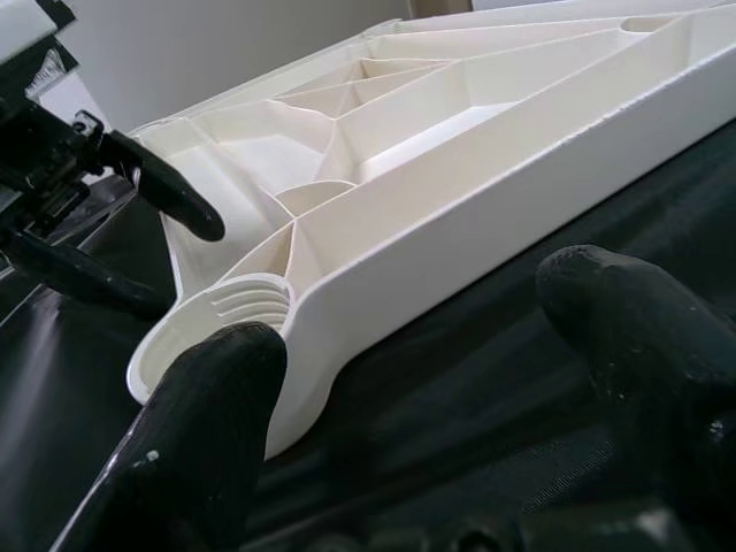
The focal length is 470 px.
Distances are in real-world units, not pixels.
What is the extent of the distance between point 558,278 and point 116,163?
9.23 inches

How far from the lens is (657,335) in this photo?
65 millimetres

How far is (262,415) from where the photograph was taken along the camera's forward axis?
0.087 meters

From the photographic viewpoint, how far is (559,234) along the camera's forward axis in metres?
0.181

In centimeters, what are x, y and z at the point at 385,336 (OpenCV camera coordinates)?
(0.6, 2.3, 16.6)

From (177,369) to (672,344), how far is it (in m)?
0.075

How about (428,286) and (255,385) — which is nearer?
(255,385)

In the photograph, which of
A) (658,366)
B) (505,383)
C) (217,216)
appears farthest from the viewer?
(217,216)

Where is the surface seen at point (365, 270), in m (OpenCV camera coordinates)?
(-0.001, 0.000, 0.144)

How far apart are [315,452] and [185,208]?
0.155 meters

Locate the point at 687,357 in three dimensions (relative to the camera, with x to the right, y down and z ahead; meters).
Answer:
(0.042, 0.011, 0.061)

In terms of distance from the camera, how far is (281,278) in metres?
0.153

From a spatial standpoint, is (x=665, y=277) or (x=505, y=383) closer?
(x=665, y=277)

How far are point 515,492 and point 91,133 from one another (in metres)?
0.238

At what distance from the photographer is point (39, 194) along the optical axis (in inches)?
7.29

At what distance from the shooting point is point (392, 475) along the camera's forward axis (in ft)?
0.436

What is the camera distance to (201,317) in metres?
0.157

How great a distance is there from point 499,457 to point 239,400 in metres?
0.081

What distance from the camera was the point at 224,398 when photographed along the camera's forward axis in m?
0.073

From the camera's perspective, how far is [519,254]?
0.584 ft

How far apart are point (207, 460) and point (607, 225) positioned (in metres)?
0.165

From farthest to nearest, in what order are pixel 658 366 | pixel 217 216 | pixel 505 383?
pixel 217 216, pixel 505 383, pixel 658 366

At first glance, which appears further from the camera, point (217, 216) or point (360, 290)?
point (217, 216)
